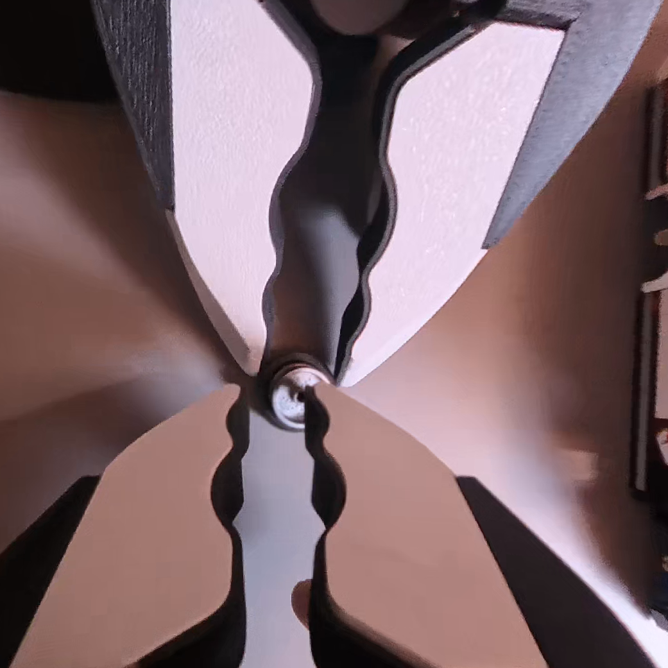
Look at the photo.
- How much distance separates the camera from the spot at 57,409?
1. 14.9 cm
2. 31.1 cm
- 1.
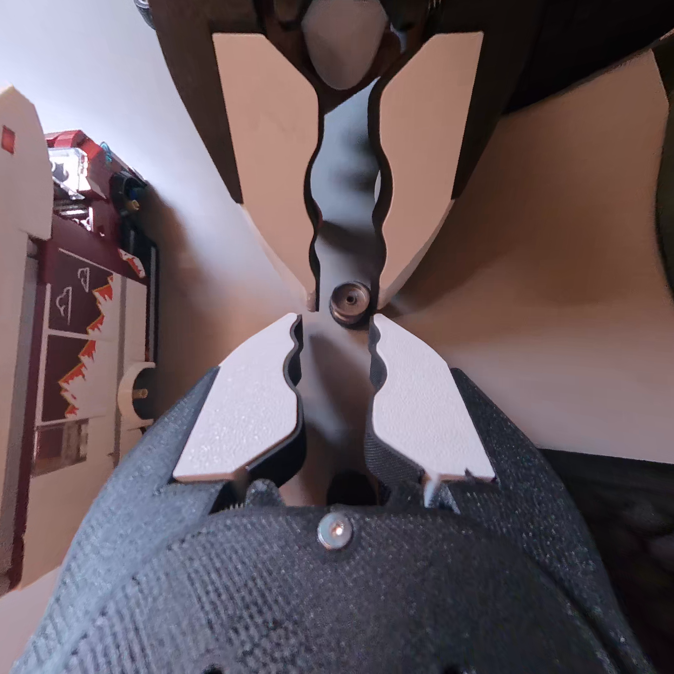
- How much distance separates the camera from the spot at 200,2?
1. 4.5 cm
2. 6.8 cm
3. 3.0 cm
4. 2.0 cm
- 2.
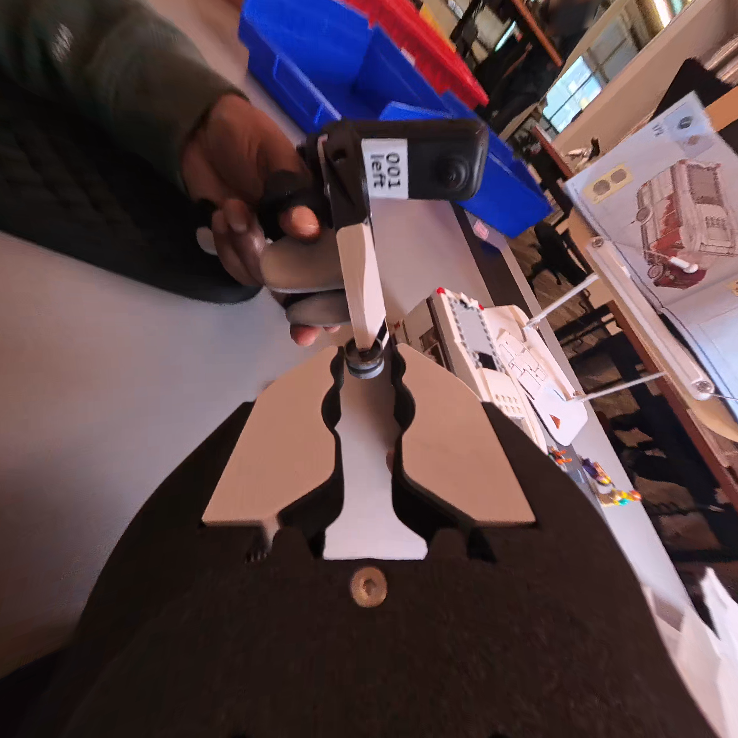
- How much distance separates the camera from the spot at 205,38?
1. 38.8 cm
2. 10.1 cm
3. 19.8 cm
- 1.
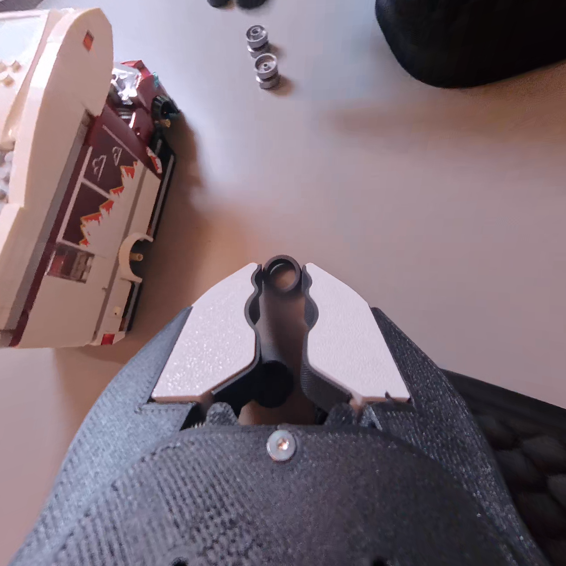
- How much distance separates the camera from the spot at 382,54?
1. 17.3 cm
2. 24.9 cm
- 1.
